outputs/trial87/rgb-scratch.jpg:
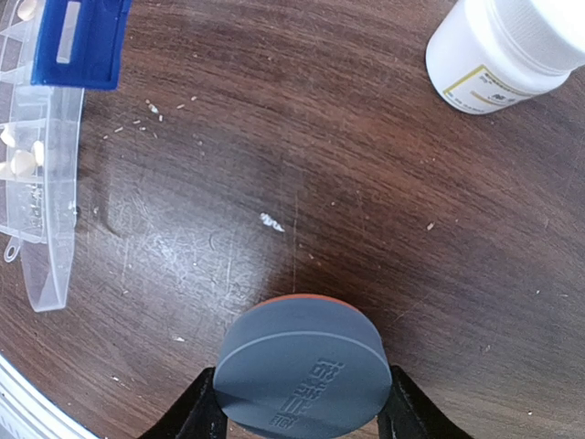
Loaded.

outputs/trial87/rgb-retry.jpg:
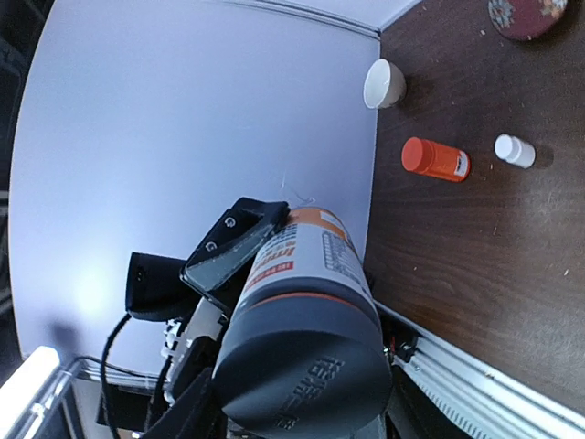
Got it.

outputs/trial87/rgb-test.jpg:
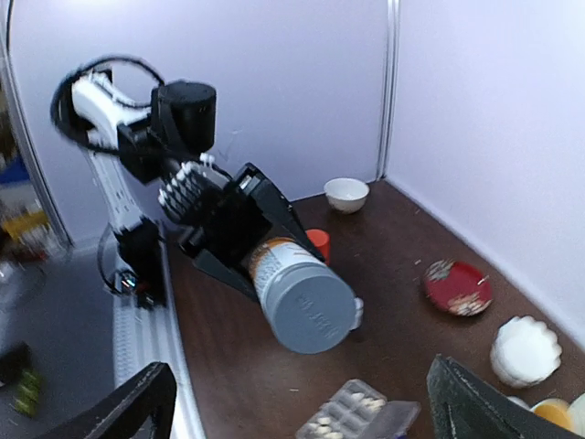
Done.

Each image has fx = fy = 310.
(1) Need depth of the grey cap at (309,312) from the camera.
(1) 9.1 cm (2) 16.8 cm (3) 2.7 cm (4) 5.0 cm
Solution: 2
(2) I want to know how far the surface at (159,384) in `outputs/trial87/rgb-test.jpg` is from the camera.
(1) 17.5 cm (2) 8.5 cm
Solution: 2
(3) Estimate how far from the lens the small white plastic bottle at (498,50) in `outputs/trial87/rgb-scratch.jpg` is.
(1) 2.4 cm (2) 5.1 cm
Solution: 2
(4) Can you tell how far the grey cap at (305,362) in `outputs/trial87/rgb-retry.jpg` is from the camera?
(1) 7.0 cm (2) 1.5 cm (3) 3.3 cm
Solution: 1
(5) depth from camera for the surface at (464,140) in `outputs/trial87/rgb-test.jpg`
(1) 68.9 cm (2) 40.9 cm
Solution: 1
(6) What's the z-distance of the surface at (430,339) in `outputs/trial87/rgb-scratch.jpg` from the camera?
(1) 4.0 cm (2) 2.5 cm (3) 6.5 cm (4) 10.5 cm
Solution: 4
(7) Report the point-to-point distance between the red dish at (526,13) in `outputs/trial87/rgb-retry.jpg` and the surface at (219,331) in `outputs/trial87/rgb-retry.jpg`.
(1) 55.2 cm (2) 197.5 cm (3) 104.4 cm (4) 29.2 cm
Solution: 1
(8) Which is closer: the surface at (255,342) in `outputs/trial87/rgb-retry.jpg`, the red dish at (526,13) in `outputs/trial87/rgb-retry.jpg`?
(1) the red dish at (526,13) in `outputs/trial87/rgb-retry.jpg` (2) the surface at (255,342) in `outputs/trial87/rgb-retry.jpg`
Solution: 2
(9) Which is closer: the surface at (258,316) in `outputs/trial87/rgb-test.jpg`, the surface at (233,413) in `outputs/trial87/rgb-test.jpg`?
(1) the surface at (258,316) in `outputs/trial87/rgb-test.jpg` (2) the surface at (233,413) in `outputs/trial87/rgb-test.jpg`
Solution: 2
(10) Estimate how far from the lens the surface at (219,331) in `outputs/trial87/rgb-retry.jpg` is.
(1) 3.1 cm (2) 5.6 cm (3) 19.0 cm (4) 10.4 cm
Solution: 3
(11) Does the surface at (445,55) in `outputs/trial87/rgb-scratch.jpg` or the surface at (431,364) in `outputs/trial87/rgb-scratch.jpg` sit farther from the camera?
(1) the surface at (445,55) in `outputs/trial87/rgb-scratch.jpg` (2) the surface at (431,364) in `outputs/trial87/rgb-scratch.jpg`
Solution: 2
